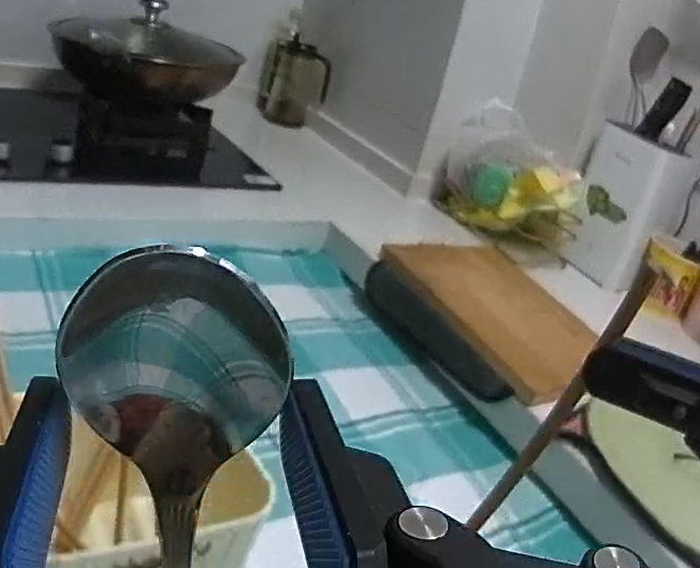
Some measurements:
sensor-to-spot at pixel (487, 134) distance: 109 cm
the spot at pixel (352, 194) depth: 107 cm
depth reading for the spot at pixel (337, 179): 112 cm
